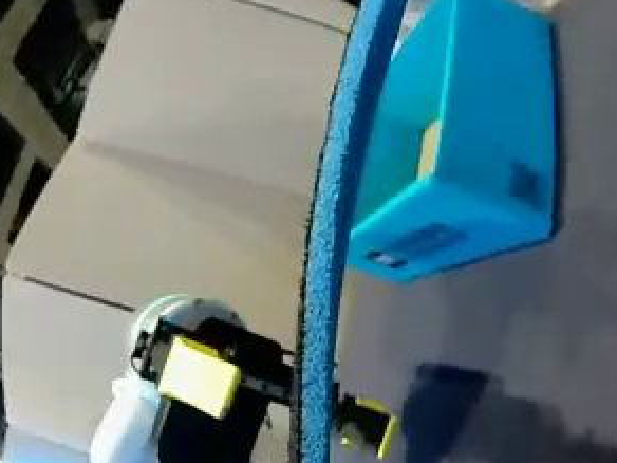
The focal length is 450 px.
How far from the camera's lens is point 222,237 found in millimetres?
1765

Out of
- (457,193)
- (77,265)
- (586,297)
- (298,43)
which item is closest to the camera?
(586,297)

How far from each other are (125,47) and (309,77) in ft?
2.77

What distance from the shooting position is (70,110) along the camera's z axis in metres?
5.27

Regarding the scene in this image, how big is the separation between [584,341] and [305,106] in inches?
69.32

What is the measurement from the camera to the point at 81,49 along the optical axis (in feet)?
16.46

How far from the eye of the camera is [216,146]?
1894mm

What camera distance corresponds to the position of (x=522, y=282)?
1.348 feet

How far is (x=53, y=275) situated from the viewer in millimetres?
1477

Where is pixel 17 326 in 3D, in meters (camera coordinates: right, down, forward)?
(-1.166, 0.327, 1.476)

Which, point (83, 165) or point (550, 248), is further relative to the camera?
point (83, 165)

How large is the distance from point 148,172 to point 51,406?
1.10 meters

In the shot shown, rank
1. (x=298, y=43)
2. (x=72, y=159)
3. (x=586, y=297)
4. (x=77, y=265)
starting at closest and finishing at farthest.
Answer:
1. (x=586, y=297)
2. (x=77, y=265)
3. (x=72, y=159)
4. (x=298, y=43)

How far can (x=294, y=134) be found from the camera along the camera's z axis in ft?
6.35

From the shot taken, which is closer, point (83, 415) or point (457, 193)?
point (457, 193)

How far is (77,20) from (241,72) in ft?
14.47

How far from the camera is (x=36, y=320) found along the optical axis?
1478 millimetres

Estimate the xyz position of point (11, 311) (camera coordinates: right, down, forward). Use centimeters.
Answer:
(-117.9, 26.4, 145.9)

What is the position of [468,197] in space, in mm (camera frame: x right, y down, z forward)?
(140, -33, 377)

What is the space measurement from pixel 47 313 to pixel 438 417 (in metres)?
1.53

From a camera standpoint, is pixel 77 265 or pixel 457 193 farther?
pixel 77 265

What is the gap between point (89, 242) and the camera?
1.59 metres

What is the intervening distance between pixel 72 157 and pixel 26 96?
152.65 inches
